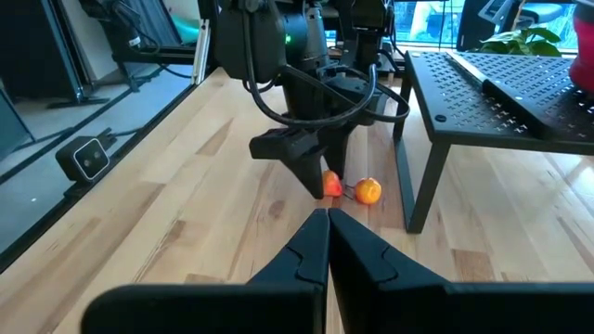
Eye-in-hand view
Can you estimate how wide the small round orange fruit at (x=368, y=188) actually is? 1.2 inches
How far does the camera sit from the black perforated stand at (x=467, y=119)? 10.5 inches
